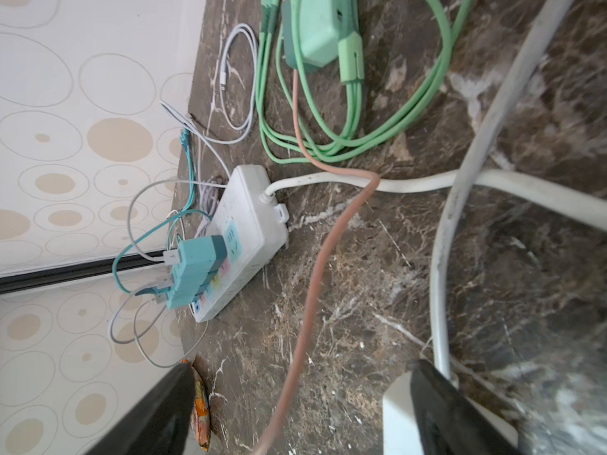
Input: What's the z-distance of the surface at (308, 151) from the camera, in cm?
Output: Roughly 20.8 centimeters from the viewpoint.
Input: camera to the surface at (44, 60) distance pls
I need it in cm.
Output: Looks like 37.4 centimeters.
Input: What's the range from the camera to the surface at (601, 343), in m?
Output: I'd say 0.096 meters.
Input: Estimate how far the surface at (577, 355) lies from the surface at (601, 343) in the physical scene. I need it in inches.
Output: It comes to 0.3 inches.
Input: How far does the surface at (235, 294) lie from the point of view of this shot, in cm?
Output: Its depth is about 36.6 centimeters.
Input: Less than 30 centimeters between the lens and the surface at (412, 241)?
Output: yes
